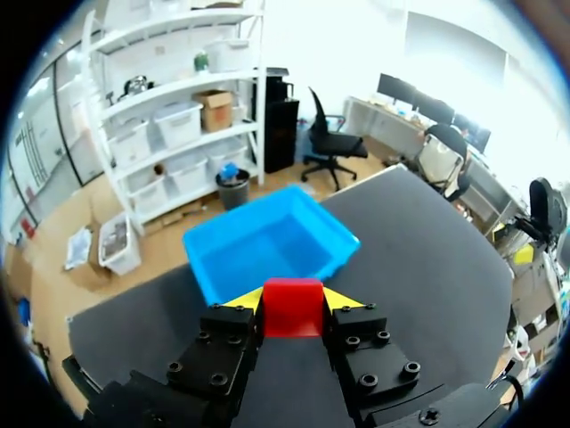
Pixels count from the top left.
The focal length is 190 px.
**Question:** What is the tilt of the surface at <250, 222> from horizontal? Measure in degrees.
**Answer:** 85°

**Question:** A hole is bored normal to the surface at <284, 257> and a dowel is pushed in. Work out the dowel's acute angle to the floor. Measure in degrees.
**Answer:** 89°

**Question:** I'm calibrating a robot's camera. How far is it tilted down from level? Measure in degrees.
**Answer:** 45°

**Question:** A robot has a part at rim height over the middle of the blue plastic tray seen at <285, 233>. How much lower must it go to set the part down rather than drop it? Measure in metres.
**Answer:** 0.069 m

